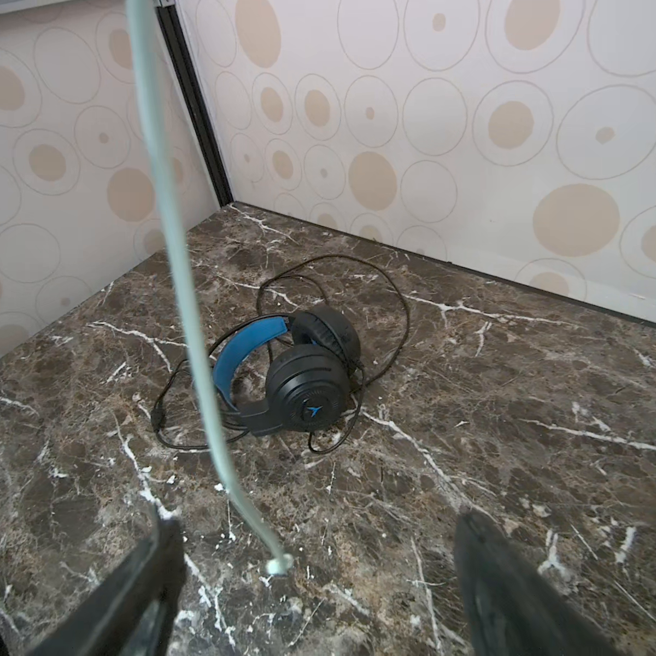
For alignment with the black headphones at [304, 380], what lateral step should the arm take in cm? -> 1.5 to the left
Still short of the black headphones at [304, 380] after the jaws advance 14 cm straight ahead? -> Yep.
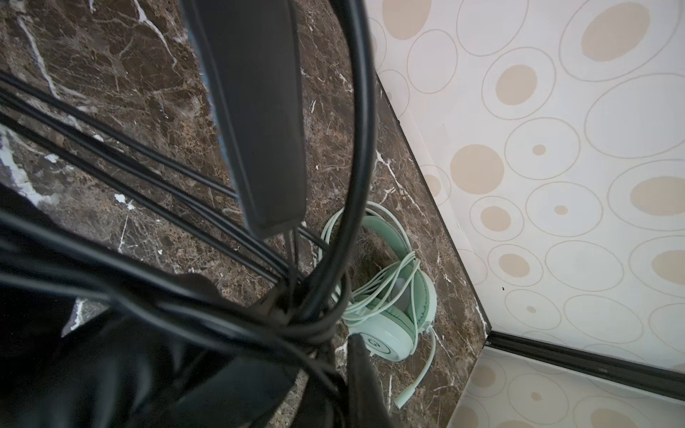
For alignment with the mint-green headphones at [389, 325], what lateral step should the arm take in cm? -> 6.6 to the right
Still short of the mint-green headphones at [389, 325] after the jaws advance 8 cm straight ahead? -> Yep.
